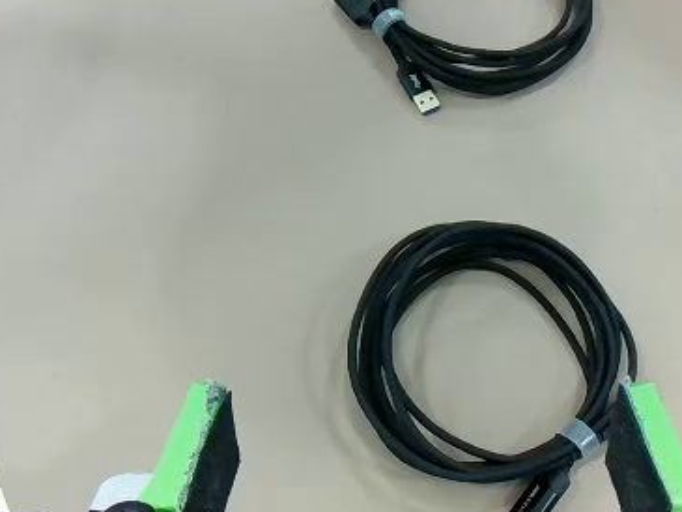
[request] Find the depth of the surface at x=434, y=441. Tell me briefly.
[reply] Roughly 31.1 centimeters.
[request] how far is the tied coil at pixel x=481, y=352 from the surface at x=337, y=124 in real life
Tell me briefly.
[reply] That's roughly 15.4 centimeters.
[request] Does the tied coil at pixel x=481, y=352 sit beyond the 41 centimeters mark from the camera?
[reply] no
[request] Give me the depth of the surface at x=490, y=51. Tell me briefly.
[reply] Around 37.2 centimeters.
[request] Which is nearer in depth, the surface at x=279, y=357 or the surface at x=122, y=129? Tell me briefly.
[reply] Closer: the surface at x=279, y=357
